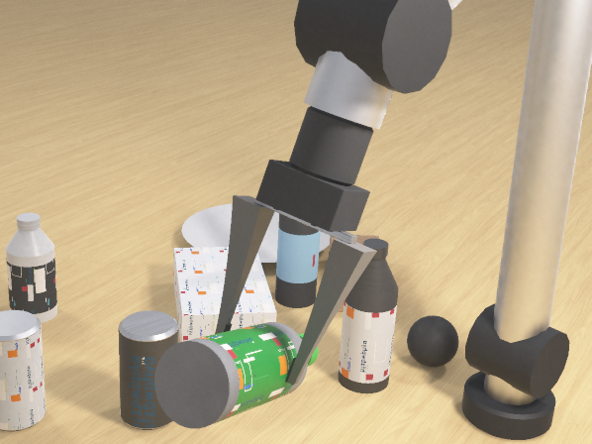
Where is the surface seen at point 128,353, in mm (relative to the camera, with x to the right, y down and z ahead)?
(-184, 144, 1016)

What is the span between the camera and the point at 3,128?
6.717ft

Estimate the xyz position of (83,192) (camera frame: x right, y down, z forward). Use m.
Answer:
(-0.393, -0.054, 1.717)

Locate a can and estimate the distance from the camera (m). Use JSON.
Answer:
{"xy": [12, 370], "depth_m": 1.002}

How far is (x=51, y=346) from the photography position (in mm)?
1209

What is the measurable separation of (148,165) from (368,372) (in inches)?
35.01

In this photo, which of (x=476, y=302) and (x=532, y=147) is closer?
(x=532, y=147)

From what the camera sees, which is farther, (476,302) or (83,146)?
(83,146)

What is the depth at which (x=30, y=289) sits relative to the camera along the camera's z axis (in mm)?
1239

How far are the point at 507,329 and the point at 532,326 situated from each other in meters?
0.03

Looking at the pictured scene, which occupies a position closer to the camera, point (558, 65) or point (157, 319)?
point (558, 65)

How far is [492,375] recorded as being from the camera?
1.08 meters

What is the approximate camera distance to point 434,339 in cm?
117.5

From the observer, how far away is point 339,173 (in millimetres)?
700

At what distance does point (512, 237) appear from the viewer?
1.01 meters

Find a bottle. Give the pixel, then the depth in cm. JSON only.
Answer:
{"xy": [227, 373], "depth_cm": 65.3}

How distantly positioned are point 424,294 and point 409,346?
21.8 centimetres

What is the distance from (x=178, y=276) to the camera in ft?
4.23

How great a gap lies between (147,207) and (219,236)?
0.18m
